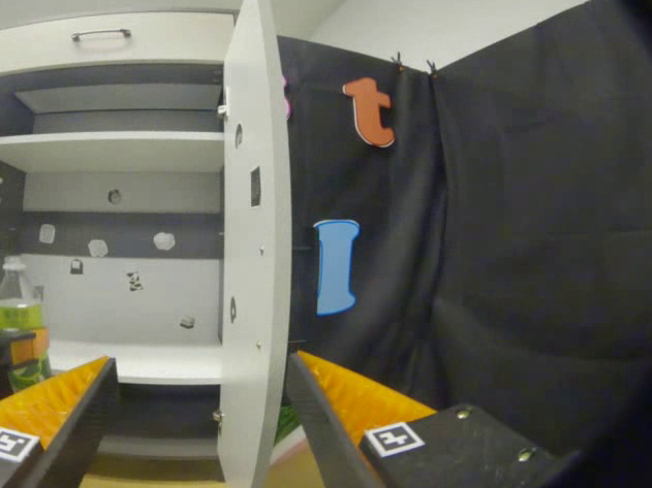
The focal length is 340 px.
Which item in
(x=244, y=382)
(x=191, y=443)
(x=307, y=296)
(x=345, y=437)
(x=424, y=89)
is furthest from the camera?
(x=424, y=89)

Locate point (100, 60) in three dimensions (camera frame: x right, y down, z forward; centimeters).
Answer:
(-37.5, -39.1, 41.4)

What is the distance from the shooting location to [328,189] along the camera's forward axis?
3.412 feet

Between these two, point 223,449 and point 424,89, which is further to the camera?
point 424,89

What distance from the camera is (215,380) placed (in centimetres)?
54.0

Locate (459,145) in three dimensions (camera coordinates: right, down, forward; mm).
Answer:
(551, -399, 1185)

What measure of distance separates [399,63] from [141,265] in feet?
4.353

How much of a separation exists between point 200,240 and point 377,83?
94.6 cm

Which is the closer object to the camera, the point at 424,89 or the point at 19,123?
the point at 19,123

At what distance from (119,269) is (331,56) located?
1.096m

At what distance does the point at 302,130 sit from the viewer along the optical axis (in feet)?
3.251

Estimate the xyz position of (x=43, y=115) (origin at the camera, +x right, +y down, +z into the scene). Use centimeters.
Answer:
(-69.7, -39.1, 56.6)

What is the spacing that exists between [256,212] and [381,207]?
86.6 cm

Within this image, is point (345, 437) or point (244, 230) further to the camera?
point (244, 230)

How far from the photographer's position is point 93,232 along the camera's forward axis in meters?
0.661

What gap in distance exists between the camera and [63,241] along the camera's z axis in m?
0.621

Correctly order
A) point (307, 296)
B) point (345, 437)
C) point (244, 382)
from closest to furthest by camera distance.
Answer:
point (345, 437)
point (244, 382)
point (307, 296)

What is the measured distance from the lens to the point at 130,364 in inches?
20.95

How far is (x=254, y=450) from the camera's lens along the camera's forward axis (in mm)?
293

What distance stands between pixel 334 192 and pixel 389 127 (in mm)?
385

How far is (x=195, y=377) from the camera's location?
0.532m

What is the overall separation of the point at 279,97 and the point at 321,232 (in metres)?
0.761

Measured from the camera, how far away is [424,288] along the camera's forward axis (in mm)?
1223
